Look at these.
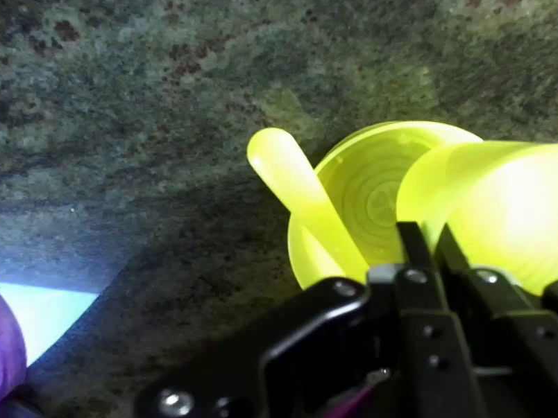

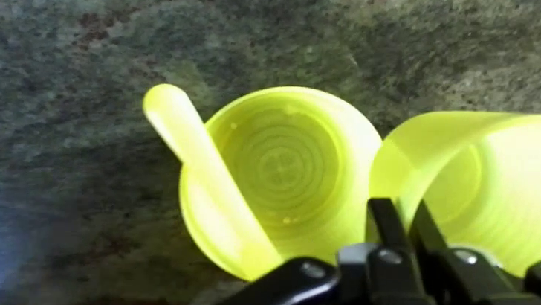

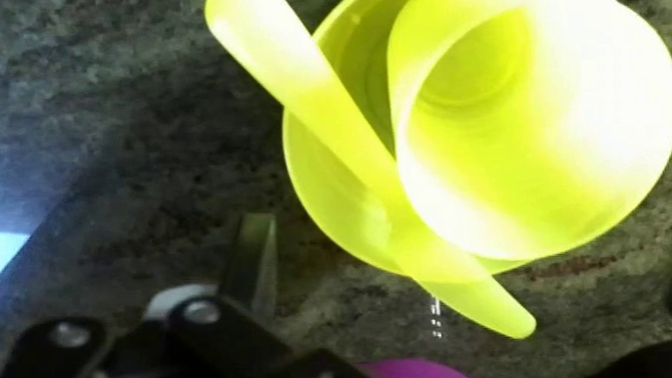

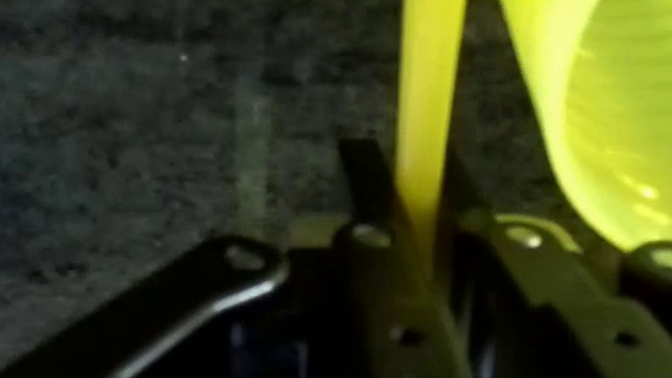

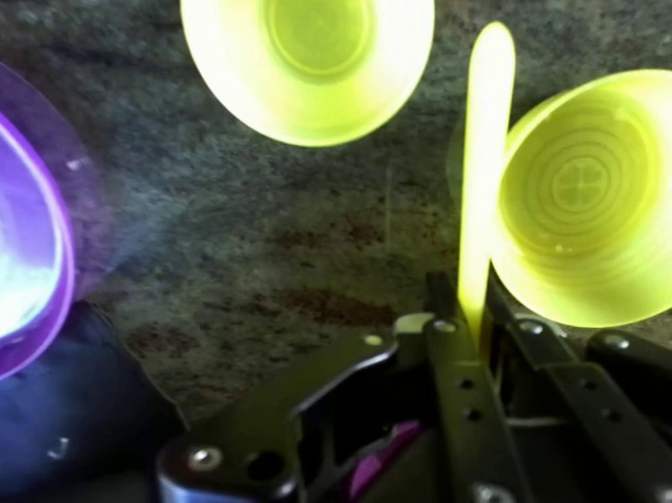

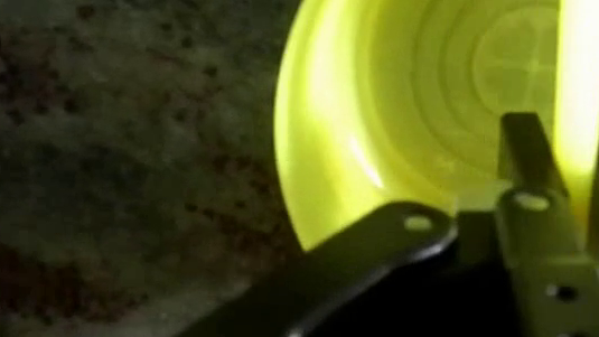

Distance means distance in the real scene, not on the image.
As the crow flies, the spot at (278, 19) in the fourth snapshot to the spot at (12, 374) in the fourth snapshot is 4.2 inches.
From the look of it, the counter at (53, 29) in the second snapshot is 12.4 inches from the camera.
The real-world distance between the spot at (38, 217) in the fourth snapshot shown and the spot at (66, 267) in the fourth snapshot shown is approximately 0.6 inches.
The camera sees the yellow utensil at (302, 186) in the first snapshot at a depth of 9.1 inches.
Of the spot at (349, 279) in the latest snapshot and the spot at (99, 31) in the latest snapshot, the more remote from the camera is the spot at (99, 31) in the latest snapshot.
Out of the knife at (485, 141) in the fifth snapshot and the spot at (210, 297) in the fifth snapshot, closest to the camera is the knife at (485, 141) in the fifth snapshot.
